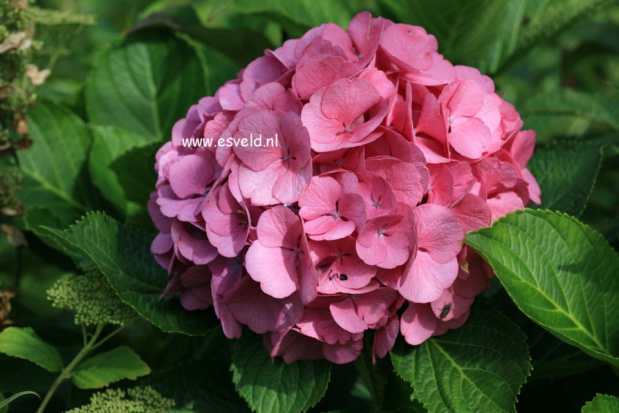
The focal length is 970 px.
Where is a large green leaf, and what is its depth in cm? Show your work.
Location: (131, 271)
Endpoints: (76, 223), (204, 333)
Apparent span = √((204 − 76)² + (333 − 223)²) = 169 px
True span ≈ 8.2 cm
Distance from the camera = focal length × true span / apparent span = 970 × 8.2 / 169 = 47.1 cm
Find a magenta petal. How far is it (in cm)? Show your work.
Location: (427, 278)
Endpoints: (399, 292), (457, 263)
Apparent span = √((457 − 399)² + (292 − 263)²) = 65 px
True span ≈ 2.8 cm
Distance from the camera = focal length × true span / apparent span = 970 × 2.8 / 65 = 41.8 cm
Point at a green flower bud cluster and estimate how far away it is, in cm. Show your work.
Location: (90, 299)
Endpoints: (53, 284), (134, 318)
Apparent span = √((134 − 53)² + (318 − 284)²) = 88 px
True span ≈ 4.3 cm
Distance from the camera = focal length × true span / apparent span = 970 × 4.3 / 88 = 47.4 cm
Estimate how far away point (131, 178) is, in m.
0.548
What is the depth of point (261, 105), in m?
0.431
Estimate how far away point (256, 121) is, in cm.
42.2
